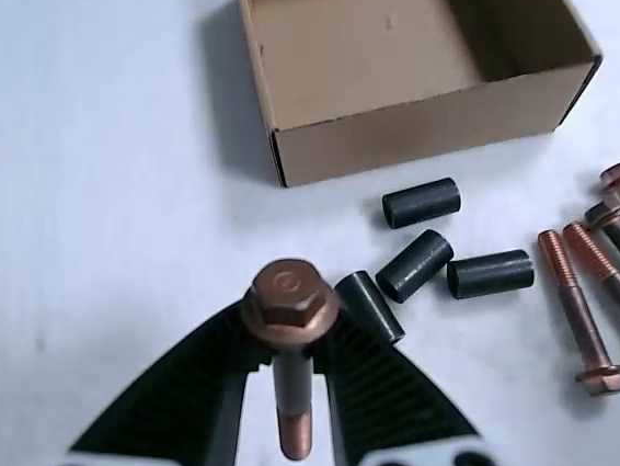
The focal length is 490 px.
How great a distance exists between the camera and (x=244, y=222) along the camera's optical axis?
0.256 meters

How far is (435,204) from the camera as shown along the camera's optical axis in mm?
236

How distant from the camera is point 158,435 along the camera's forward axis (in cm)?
8.3

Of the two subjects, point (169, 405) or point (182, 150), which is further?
point (182, 150)

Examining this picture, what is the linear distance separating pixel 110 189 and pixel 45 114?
73 mm

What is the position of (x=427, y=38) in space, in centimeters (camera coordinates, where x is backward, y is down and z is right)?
(-29.7, -11.6, 7.0)

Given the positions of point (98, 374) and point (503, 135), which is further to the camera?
point (503, 135)

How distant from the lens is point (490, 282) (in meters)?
0.220

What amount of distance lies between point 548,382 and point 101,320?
205 millimetres

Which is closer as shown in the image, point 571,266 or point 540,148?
point 571,266

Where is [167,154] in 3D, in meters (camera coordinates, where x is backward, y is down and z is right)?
(-0.278, -0.044, -0.080)

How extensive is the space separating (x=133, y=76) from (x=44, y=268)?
0.129 metres

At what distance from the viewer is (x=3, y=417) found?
8.72 inches

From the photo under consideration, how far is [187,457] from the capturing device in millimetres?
79

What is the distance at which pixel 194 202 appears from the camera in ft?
0.864

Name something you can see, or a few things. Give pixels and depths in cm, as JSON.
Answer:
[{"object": "short black cylindrical sleeve", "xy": [369, 306], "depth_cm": 21.6}, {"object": "brown cardboard box", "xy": [421, 118], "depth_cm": 23.1}, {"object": "copper hex-head bolt", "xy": [290, 297], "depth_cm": 10.5}]

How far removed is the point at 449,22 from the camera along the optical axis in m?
0.301

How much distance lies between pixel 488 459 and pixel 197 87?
0.270 metres
